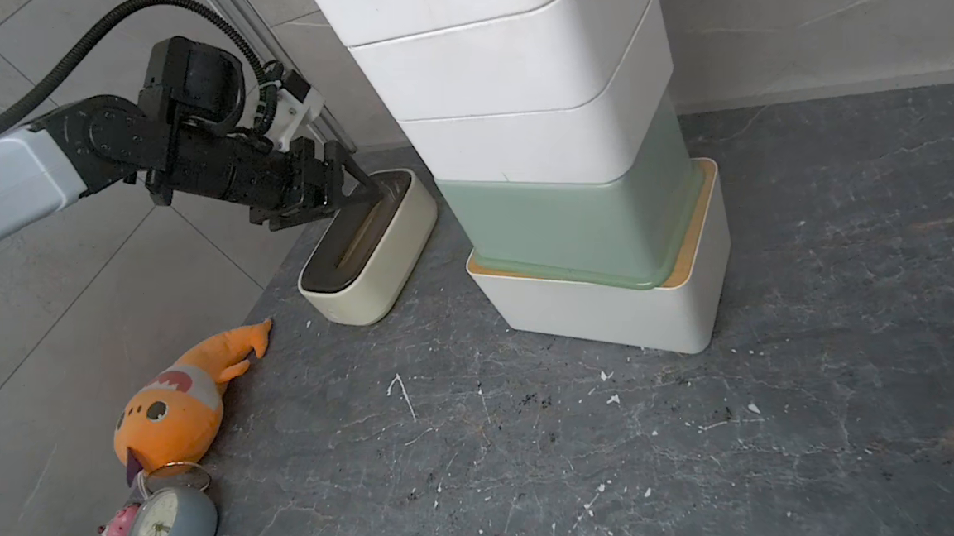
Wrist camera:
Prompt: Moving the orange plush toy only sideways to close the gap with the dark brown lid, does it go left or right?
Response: right

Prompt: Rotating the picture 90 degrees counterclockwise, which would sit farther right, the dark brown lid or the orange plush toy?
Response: the orange plush toy

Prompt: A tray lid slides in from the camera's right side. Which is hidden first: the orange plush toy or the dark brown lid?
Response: the dark brown lid

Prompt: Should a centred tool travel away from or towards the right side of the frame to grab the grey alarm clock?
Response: away from

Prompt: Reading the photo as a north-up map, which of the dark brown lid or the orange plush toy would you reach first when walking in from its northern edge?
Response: the dark brown lid

